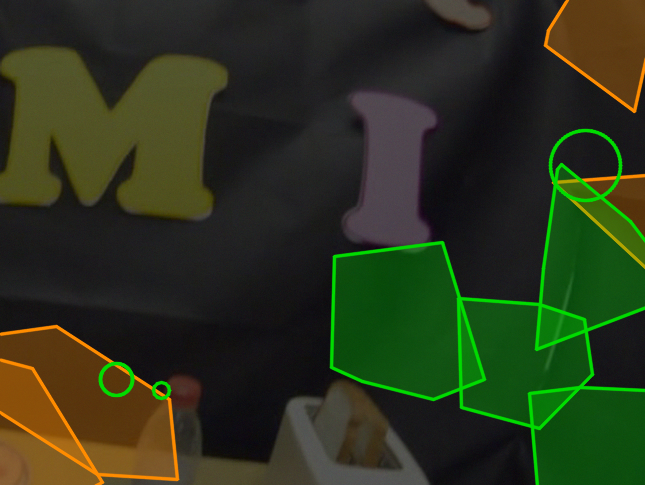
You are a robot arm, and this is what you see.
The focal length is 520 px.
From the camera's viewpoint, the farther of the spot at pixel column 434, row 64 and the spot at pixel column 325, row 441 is the spot at pixel column 434, row 64.
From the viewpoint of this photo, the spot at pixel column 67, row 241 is 0.713 metres away.
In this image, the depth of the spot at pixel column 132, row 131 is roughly 0.747 metres.
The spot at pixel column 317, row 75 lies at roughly 0.845 metres from the camera.
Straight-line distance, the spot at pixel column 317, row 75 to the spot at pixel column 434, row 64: 0.242 metres.
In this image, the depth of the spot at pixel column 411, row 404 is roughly 0.894 metres.
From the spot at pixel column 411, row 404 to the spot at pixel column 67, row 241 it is 0.656 metres.
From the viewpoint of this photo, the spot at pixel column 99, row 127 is 0.731 metres away.
